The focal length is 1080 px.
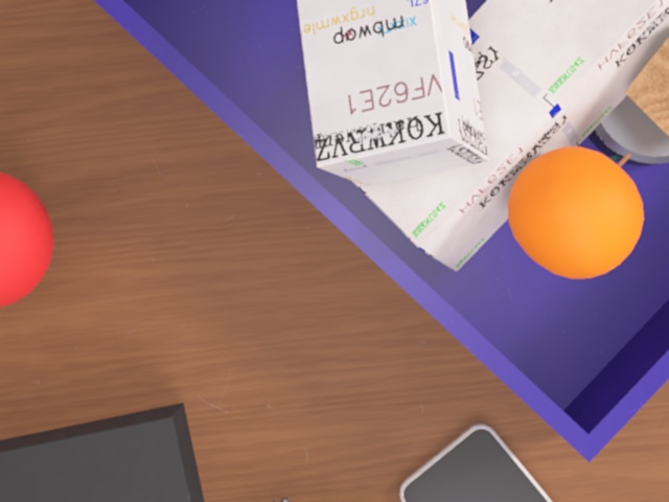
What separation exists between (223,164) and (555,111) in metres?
0.22

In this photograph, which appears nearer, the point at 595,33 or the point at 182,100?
the point at 595,33

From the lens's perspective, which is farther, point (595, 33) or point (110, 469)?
point (110, 469)

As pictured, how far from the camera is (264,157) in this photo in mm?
608

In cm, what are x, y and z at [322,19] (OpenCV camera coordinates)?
(-0.6, -11.7, 54.6)

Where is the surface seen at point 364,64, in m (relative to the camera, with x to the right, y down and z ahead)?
(0.015, -0.092, 0.535)

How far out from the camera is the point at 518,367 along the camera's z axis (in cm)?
68.3

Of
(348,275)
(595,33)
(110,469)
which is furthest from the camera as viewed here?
(348,275)

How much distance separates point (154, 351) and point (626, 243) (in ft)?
0.99

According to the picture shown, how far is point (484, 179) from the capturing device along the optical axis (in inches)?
22.84

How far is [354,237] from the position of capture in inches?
23.98

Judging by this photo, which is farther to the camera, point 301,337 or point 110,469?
point 301,337

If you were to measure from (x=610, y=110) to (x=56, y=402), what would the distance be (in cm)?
38.7

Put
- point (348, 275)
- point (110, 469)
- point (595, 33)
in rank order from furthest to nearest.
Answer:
point (348, 275) → point (110, 469) → point (595, 33)

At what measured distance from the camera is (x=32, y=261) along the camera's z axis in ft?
2.06

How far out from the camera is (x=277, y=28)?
2.221ft

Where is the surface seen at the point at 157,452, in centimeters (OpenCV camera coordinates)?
(-10.5, 11.9, 64.0)

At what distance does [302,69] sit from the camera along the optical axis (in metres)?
0.68

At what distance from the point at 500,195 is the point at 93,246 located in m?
0.26

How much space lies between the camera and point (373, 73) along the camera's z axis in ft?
1.75

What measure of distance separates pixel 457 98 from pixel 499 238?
0.539 feet

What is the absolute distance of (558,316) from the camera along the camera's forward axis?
682 millimetres

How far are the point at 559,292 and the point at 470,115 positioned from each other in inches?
6.80
